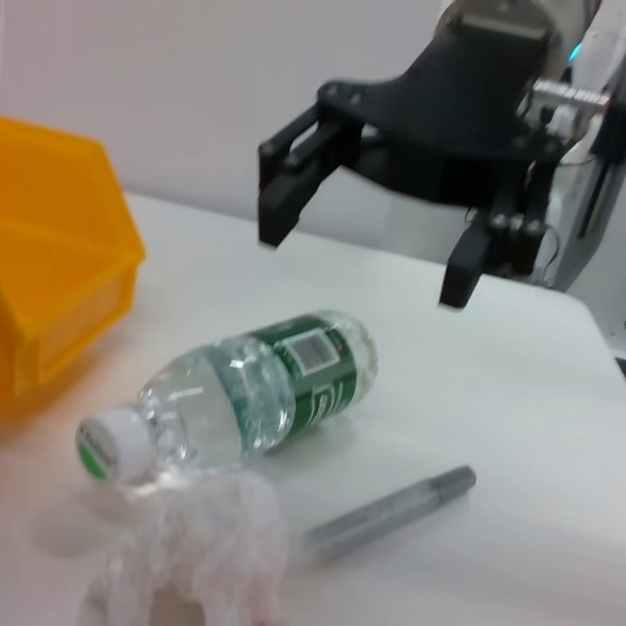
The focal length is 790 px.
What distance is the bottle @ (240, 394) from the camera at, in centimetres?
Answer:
36.2 cm.
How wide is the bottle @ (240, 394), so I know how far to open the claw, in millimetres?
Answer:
55 mm.
